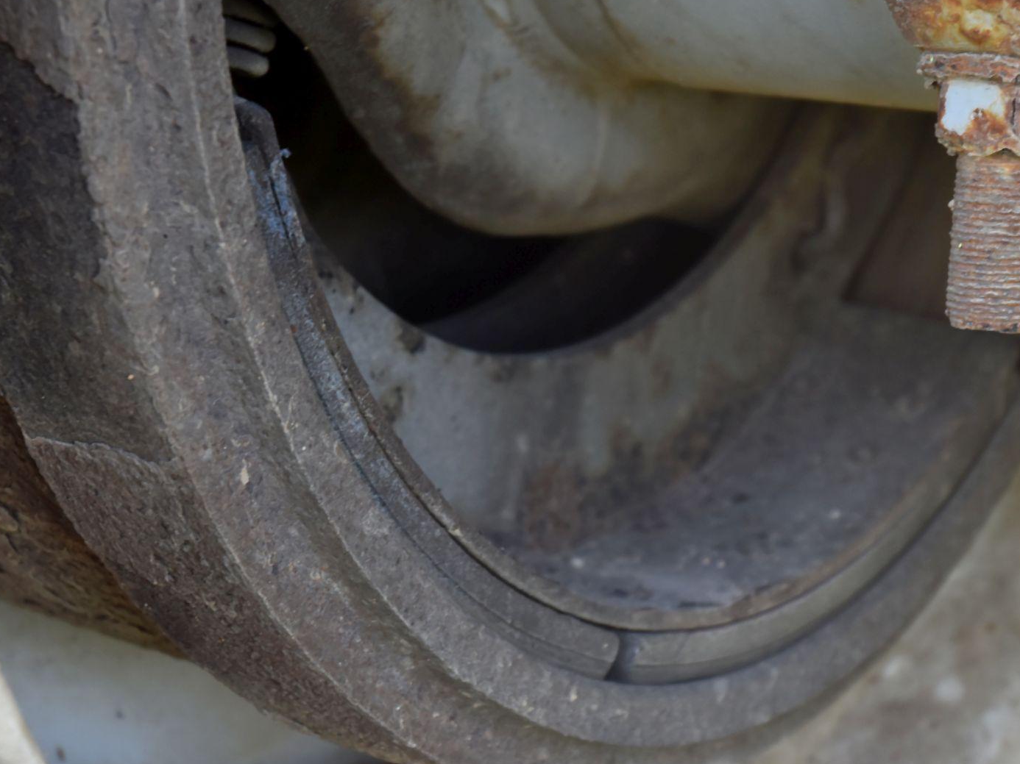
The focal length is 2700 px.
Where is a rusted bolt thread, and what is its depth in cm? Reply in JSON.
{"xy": [997, 242], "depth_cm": 39.6}
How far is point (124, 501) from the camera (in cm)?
38.7
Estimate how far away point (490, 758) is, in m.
0.437
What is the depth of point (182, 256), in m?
0.368
